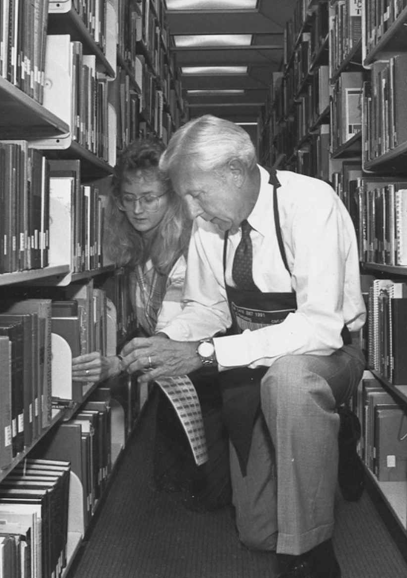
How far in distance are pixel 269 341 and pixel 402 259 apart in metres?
0.71

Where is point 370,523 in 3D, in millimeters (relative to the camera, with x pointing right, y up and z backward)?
(487, -687, -2310)

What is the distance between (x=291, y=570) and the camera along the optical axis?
5.72ft

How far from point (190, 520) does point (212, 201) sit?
3.21ft

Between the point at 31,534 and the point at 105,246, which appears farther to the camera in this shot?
the point at 105,246

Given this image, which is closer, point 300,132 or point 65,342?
point 65,342

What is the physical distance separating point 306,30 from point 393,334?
316 cm

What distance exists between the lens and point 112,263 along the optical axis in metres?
2.80

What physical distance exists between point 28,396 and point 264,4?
219 inches

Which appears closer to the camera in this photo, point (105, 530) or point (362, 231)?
point (105, 530)

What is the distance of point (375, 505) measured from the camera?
2470 mm

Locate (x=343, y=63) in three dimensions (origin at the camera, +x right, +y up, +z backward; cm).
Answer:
(59, 95, -338)

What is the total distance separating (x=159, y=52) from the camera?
555 centimetres

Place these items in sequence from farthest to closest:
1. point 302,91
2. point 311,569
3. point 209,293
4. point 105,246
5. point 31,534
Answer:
point 302,91 → point 105,246 → point 209,293 → point 311,569 → point 31,534

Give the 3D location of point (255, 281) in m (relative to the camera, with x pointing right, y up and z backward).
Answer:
(0.13, 0.02, -2.07)

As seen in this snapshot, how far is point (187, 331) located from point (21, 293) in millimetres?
468

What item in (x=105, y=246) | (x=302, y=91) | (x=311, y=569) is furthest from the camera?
(x=302, y=91)

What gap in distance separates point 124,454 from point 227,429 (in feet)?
2.93

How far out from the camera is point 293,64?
571 centimetres

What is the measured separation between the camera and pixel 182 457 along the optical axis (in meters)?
2.50

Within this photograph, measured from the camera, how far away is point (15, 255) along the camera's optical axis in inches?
61.0

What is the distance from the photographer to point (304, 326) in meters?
1.84

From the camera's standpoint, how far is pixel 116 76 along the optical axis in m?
3.01
